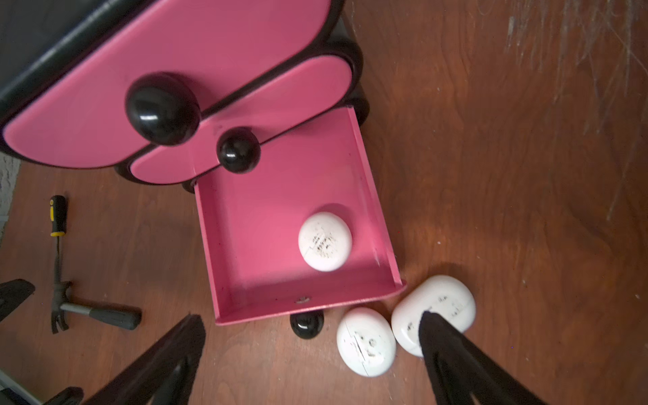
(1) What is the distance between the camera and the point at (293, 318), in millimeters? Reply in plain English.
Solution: Estimated at 200 mm.
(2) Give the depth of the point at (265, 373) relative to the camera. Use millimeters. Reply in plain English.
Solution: Estimated at 235 mm.
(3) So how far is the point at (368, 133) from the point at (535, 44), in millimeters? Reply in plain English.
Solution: It's about 153 mm.
